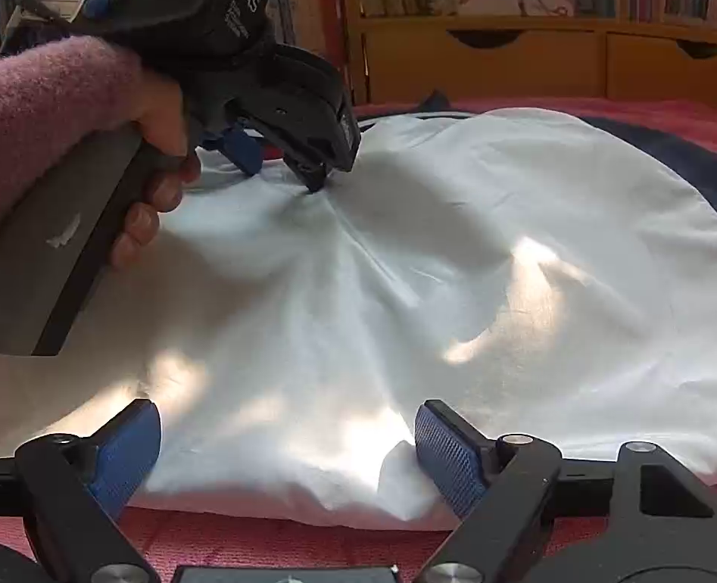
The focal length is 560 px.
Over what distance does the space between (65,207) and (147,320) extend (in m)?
0.05

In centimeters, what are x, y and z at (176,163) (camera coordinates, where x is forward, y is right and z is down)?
(19.6, -6.6, -4.7)

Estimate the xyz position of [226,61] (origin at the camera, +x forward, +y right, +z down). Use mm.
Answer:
(166, -41, -73)

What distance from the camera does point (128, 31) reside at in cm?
14.6

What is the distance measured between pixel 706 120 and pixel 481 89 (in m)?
0.23

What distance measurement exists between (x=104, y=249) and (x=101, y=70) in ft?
0.19

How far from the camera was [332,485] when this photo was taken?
0.414 feet

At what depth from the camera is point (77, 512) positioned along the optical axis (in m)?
0.07

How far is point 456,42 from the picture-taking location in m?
0.49

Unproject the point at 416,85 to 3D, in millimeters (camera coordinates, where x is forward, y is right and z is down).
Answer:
(510, 57, -192)

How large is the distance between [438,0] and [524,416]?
512 millimetres

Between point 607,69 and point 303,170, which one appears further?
point 607,69

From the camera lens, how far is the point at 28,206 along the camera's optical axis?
0.15m

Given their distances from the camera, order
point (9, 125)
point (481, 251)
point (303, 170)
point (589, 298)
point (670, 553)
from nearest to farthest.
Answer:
point (670, 553) → point (9, 125) → point (589, 298) → point (481, 251) → point (303, 170)

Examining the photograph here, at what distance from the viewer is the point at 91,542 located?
2.33 inches

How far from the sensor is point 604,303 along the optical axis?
16.2 centimetres

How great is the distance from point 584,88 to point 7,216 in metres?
0.52

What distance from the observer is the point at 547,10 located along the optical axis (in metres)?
0.48

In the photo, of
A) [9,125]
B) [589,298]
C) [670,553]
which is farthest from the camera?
[589,298]

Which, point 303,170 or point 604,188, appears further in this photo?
point 303,170

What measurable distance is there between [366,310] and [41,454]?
0.369ft

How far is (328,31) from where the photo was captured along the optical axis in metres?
0.49
